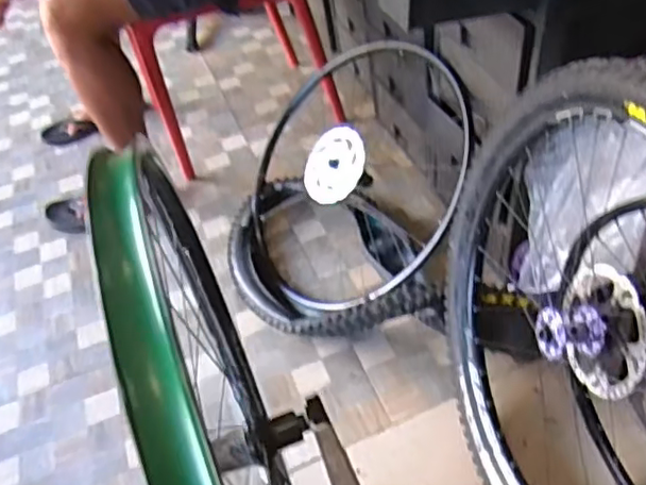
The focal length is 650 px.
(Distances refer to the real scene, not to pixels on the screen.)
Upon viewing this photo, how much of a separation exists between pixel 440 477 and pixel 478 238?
41.0 cm

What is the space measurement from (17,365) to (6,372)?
2.6 cm

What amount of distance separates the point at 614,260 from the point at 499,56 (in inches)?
15.49

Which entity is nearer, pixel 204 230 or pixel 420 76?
pixel 420 76

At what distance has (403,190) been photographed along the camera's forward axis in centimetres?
163.2

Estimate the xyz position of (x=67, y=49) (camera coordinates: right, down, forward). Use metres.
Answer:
(-0.550, -0.416, 1.441)

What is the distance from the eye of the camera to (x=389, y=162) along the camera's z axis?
1712 mm

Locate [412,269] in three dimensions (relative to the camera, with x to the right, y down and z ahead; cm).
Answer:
(17.1, 5.2, 123.5)

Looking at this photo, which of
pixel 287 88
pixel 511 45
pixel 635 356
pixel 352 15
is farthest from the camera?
pixel 287 88

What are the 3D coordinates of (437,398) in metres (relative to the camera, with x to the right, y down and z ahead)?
(0.210, 0.286, 1.187)

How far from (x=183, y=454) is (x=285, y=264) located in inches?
46.73

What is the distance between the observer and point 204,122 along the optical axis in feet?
6.583

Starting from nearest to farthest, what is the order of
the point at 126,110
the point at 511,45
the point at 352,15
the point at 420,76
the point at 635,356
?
the point at 635,356
the point at 511,45
the point at 420,76
the point at 126,110
the point at 352,15

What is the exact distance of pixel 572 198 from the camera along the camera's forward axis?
3.185ft

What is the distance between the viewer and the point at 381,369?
1.276 metres

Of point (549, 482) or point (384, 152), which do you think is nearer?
point (549, 482)

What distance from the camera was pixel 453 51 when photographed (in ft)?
4.108

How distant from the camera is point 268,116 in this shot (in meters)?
1.996

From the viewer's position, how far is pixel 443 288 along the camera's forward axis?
1.216 metres

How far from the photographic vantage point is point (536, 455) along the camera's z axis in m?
1.123

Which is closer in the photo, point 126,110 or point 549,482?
point 549,482

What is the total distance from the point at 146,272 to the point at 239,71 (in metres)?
1.941

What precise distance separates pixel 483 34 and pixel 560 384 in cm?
62.1
